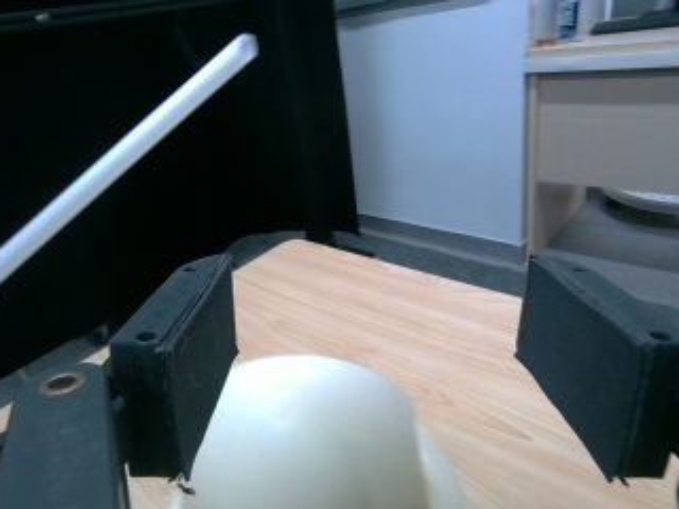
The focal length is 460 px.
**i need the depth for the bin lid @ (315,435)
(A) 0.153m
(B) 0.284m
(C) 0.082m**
A

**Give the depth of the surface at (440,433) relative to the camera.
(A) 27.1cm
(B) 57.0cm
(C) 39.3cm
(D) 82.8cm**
C

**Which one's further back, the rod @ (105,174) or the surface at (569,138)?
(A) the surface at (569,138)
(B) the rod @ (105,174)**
A

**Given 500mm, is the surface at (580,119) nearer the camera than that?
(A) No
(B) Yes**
A

